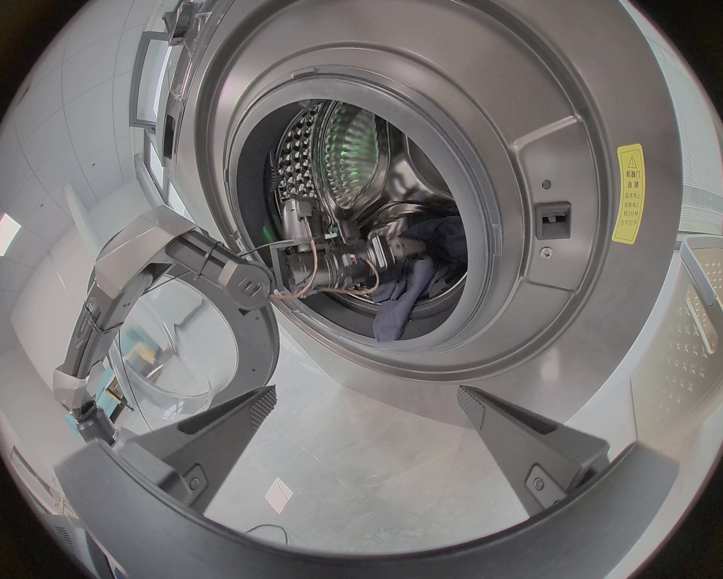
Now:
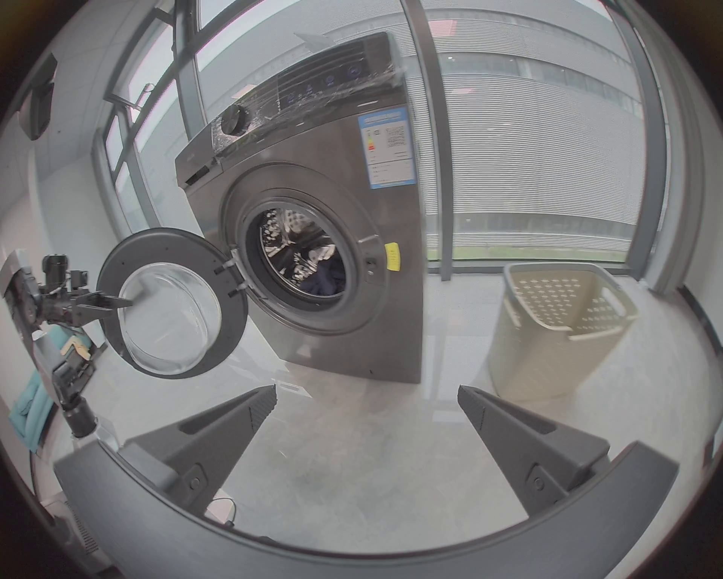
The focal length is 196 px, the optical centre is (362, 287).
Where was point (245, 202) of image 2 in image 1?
[223, 144]
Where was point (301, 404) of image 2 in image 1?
[362, 452]
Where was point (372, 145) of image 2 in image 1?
out of view
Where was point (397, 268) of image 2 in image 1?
[632, 237]
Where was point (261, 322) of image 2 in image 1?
[305, 342]
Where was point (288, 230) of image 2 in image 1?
[336, 205]
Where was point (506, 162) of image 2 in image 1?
out of view
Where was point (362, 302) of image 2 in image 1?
[498, 332]
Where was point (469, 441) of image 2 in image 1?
out of view
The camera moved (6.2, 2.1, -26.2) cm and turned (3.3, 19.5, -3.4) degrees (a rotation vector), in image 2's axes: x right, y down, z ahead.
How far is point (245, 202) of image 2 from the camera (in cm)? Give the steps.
In image 1: (223, 144)
Lens distortion: too large to triangulate
Estimated depth ≈ 37.3 cm
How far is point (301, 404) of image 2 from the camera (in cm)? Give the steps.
In image 1: (362, 452)
Lens distortion: too large to triangulate
Estimated depth ≈ 61.9 cm
